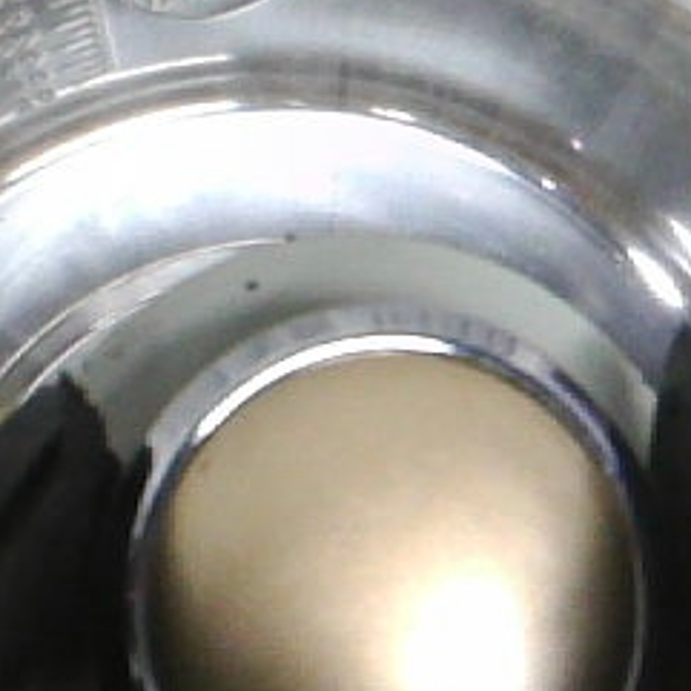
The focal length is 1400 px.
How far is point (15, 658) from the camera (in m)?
0.093
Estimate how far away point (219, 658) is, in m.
0.104
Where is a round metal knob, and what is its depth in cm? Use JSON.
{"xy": [385, 600], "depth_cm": 10.4}
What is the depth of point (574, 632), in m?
0.106
